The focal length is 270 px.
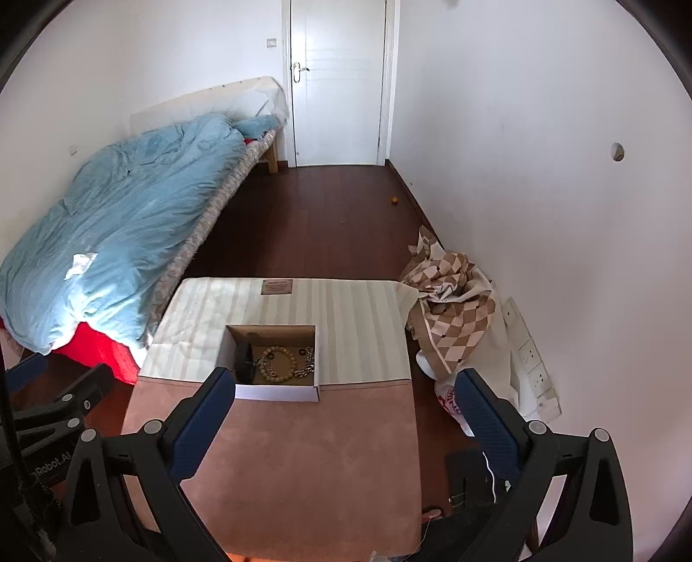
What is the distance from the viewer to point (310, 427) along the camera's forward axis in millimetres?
409

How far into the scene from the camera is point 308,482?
1.123 feet

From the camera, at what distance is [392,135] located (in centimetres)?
213.2

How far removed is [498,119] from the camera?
27.42 inches

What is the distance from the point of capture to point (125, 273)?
0.49 m

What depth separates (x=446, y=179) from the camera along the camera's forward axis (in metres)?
1.24

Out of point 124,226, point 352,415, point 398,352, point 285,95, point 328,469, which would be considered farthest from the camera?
point 285,95

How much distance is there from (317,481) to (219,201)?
1078 mm

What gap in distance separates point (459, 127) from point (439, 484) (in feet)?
4.76

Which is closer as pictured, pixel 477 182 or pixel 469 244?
pixel 477 182

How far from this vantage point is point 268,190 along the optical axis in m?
2.01

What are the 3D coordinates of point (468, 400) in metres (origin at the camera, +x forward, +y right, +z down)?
(0.092, 0.050, 0.042)

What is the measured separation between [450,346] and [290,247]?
1.03 m

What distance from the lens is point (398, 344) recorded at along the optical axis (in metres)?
0.53

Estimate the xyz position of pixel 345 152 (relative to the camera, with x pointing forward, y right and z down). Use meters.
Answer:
(2.301, 0.013, -1.356)

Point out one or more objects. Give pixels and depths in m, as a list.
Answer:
- fabric (454, 311): 0.906 m

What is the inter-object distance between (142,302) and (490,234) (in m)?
1.16
